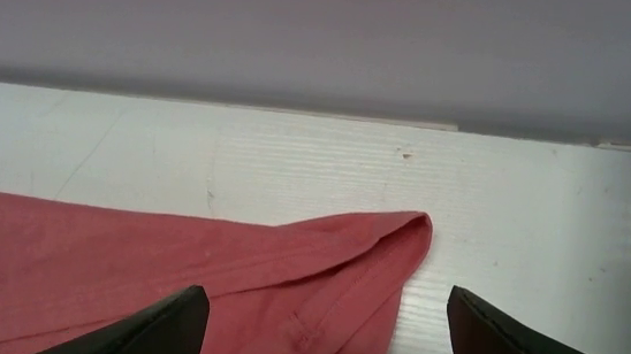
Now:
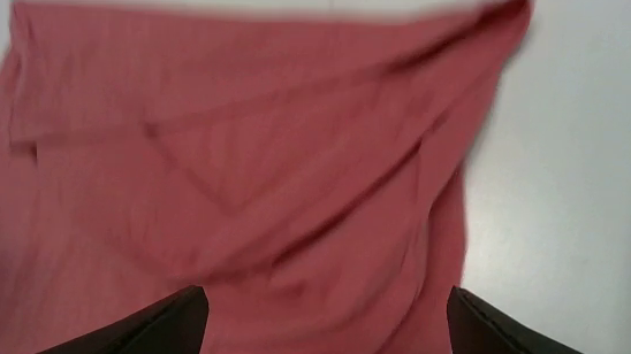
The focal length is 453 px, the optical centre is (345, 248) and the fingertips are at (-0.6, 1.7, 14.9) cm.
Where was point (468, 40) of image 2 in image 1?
[366, 260]
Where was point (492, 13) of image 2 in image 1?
[391, 231]
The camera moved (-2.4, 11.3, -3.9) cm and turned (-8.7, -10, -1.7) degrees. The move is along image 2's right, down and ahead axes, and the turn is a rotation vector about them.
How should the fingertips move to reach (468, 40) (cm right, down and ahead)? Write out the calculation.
In image 1: (366, 260)
Lens distortion: small
With the camera's turn undone = (366, 260) rotated by (8.7, 10, 1.7) degrees = (448, 192)
Parallax in y = 192 - 40 = 152 px
Pixels from centre = 192 - 248 = -56 px
Depth = (focal length * move down - pixels from centre * move ahead) / parallax = (453 * 11.3 - (-56) * (-3.9)) / 152 = (5118.9 - 218.4) / 152 = 4900.5 / 152 = 32.2 cm
Right of the camera = (x - centre x) * depth / focal length = (468 - 345) * 32.2 / 453 = 8.7 cm
Down from the camera = (y - centre y) * depth / focal length = (40 - 248) * 32.2 / 453 = -14.8 cm
From the fingertips = (right, down, depth) - fingertips = (8.7, -14.8, 32.2) - (-0.6, 1.7, 14.9) = (9.3, -16.5, 17.3) cm
Would closing now pinch that exact spot? no
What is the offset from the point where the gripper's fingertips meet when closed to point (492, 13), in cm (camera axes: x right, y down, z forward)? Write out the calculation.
In image 1: (391, 231)
Lens distortion: small
With the camera's turn undone = (391, 231) rotated by (8.7, 10, 1.7) degrees = (476, 162)
Parallax in y = 162 - 13 = 149 px
Pixels from centre = 162 - 248 = -86 px
Depth = (focal length * move down - pixels from centre * move ahead) / parallax = (453 * 11.3 - (-86) * (-3.9)) / 149 = (5118.9 - 335.4) / 149 = 4783.5 / 149 = 32.1 cm
Right of the camera ≈ 10.5 cm
Down from the camera ≈ -16.9 cm
From the fingertips = (right, down, depth) - fingertips = (10.5, -16.9, 32.1) - (-0.6, 1.7, 14.9) = (11.1, -18.6, 17.2) cm
Would closing now pinch that exact spot? no
